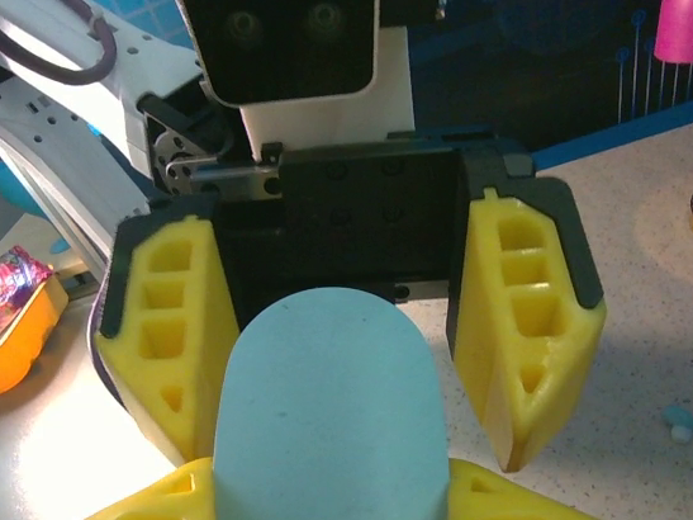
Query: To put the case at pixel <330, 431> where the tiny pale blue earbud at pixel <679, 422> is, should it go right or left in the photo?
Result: right
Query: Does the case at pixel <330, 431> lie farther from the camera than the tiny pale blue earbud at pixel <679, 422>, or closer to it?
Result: closer
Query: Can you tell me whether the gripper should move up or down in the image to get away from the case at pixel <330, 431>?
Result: down
